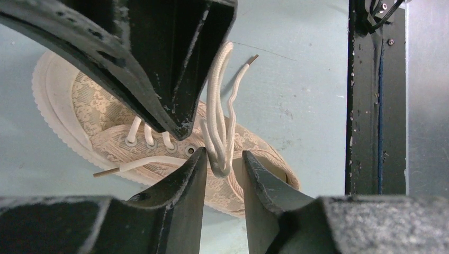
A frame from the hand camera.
<question>Should the shoe at (94,124) be moved right or left so that it lands in the horizontal middle of the photo?</question>
<answer>right</answer>
<question>Compared with the shoe at (94,124), which side is the thin dark scratch at (239,43) on in the image, left or right?</question>
<answer>right</answer>
<question>If the gripper picked up the shoe at (94,124), would it bring it closer to the camera or farther from the camera to place it at the thin dark scratch at (239,43)?</question>
<answer>farther</answer>
<question>In the image, should the thin dark scratch at (239,43) move up or down to reach the shoe at (94,124)?</question>
<answer>down</answer>
